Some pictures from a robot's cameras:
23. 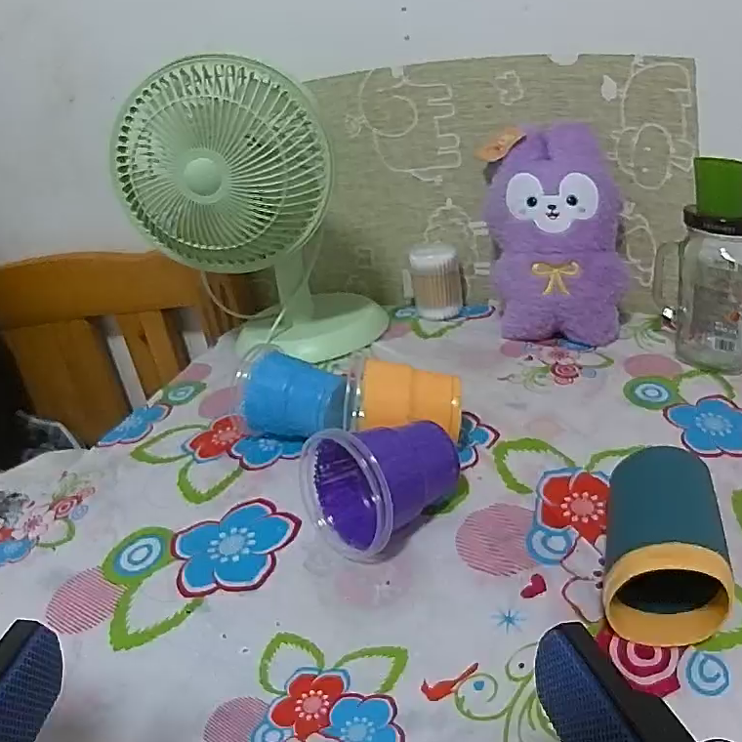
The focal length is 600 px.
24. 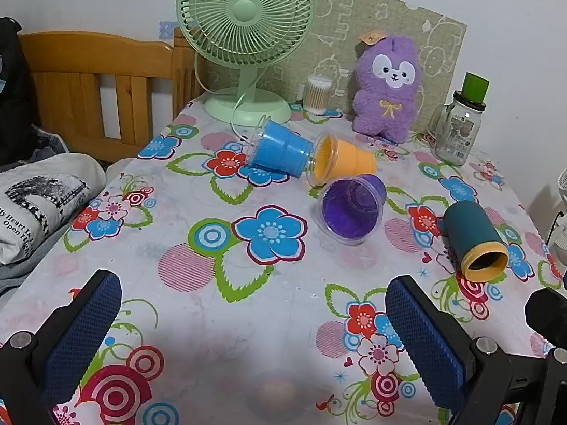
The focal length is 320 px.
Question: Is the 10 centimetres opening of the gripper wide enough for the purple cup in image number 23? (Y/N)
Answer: Y

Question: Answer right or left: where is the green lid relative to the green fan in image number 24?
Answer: Right

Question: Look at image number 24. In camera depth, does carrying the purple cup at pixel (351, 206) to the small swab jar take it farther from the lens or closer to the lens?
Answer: Farther

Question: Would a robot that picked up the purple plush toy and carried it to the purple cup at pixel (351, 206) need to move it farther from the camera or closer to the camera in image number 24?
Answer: Closer

